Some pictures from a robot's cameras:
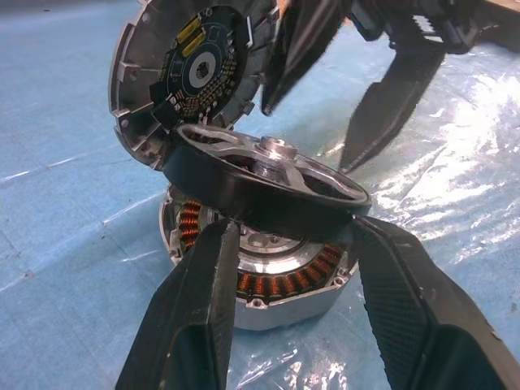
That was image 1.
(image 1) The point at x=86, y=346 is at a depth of 125 millimetres.
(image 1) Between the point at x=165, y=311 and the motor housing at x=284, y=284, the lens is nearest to the point at x=165, y=311.
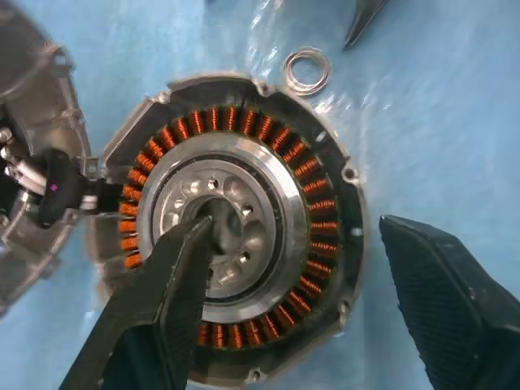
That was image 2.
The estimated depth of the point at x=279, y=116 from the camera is 107 millimetres.
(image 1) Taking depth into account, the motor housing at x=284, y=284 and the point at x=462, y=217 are 138 millimetres apart.
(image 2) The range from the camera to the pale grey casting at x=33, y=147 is 102 millimetres.
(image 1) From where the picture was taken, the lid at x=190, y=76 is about 123 millimetres away.
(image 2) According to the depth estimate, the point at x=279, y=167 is 103 millimetres from the camera.
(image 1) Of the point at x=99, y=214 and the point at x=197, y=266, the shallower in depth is the point at x=197, y=266.
